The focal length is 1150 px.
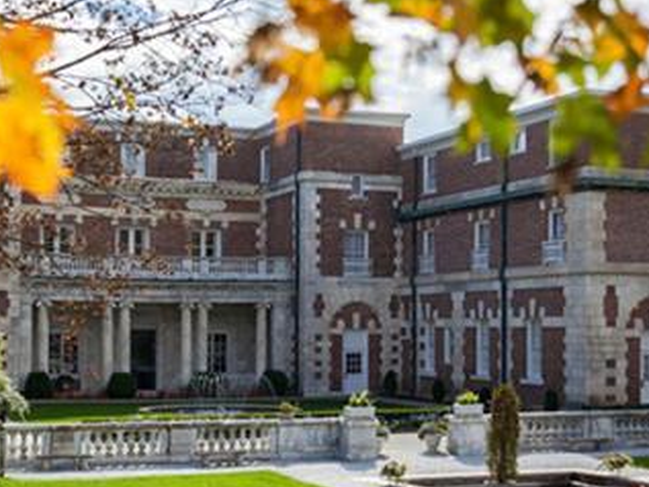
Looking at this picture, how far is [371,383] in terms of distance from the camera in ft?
139

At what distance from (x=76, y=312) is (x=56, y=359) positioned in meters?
30.1

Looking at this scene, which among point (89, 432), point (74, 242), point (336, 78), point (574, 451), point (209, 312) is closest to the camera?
point (336, 78)

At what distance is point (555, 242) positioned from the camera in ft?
115

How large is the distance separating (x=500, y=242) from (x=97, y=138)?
29220 millimetres

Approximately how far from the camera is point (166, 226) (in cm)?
4453

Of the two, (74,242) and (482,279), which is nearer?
(74,242)

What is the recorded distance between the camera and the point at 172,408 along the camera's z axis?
35584 millimetres

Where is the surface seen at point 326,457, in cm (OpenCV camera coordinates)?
(4, 446, 2399)

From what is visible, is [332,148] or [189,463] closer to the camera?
[189,463]

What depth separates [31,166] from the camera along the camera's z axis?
2.04 m

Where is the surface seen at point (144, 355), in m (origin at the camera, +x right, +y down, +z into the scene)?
(-7.04, 4.36, 44.68)

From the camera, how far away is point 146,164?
44.4m

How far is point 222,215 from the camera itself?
45.0 meters

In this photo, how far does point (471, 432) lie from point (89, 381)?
779 inches

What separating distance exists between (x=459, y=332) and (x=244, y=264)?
27.8ft

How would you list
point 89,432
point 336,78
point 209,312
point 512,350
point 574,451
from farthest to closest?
1. point 209,312
2. point 512,350
3. point 574,451
4. point 89,432
5. point 336,78

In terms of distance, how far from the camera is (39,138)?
204cm

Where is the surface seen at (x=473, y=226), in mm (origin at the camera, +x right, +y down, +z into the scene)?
(4952, -567, 39065)

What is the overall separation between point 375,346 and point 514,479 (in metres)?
24.4

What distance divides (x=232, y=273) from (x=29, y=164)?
40.6 metres

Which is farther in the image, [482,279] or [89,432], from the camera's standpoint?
[482,279]

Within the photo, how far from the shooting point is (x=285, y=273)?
140 feet
